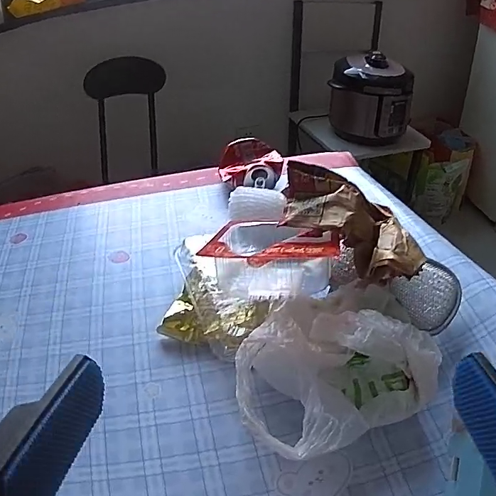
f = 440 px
Edge to edge, the rice cooker located at [372, 89] spans 259 mm.
From the white plastic bag located at [348, 354] to the rice cooker located at [372, 89] it is 1088 mm.
Seen from the camera, the rice cooker located at [372, 89] lies at a depth of 1274 mm.
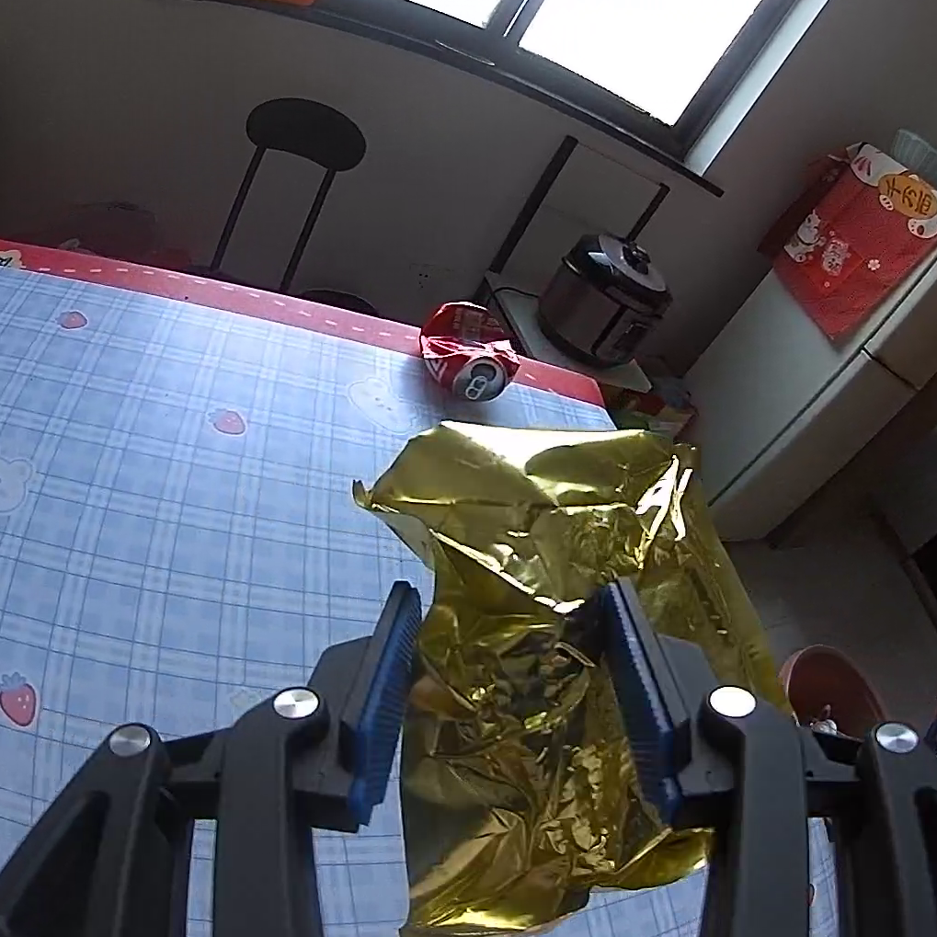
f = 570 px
From the gold wrapper located at [523, 808] to the rice cooker located at [605, 298] it is 1222 mm.
Seen from the camera, the red can located at [467, 351] lies at a depth of 502 mm.
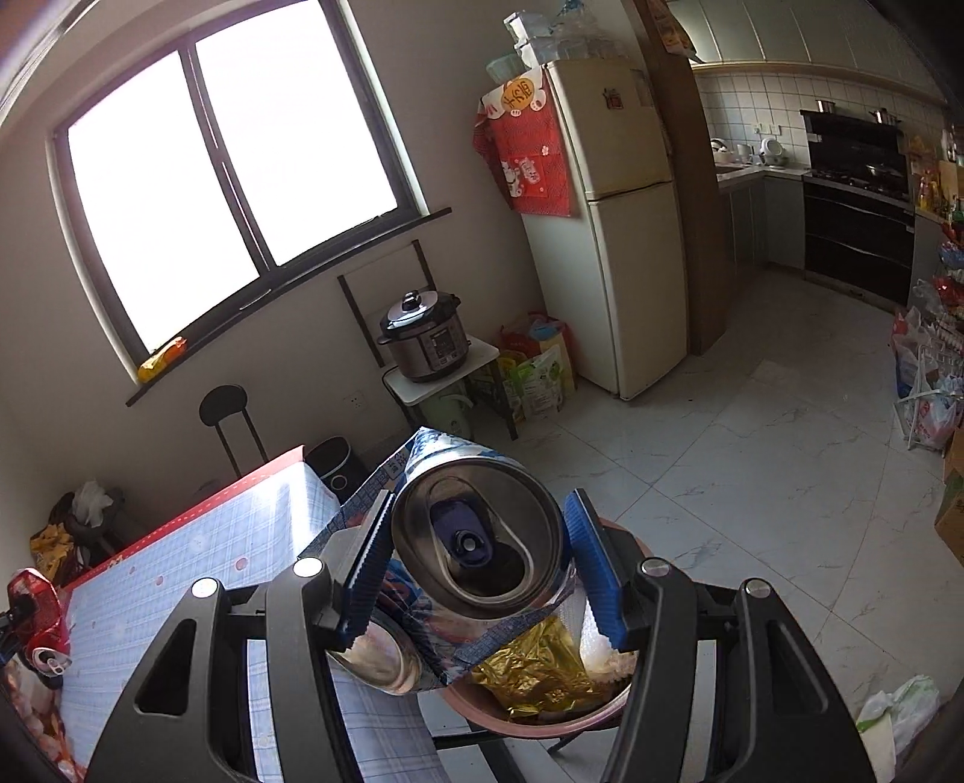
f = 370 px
Seen from the camera, the pressure cooker located at [423, 332] lies at a depth of 1174 mm.
